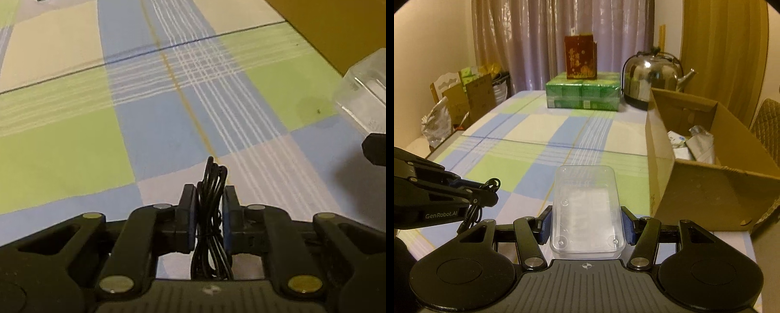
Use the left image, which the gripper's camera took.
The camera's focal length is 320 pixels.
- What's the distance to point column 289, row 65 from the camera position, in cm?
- About 34.8 centimeters.
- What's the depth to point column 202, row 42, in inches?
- Depth: 14.9 inches.
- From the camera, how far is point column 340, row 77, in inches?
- Estimated at 13.1 inches.
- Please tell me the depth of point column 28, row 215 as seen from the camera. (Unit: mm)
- About 249 millimeters.
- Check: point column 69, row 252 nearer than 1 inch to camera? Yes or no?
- no
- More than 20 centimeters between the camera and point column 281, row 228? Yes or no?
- no
